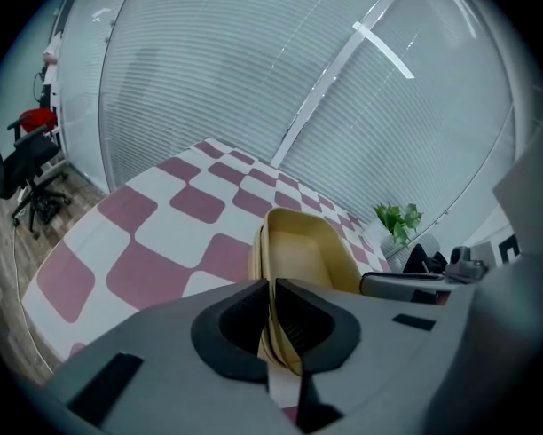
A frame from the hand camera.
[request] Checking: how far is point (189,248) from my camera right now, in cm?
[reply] ~15.3 cm
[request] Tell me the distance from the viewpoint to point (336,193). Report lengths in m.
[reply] ~0.561 m
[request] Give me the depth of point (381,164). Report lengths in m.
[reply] ~0.445 m
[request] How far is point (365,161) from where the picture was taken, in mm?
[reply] ~450 mm
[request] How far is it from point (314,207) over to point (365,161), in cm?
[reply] ~31.5 cm
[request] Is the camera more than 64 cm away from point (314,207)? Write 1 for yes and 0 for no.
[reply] 0
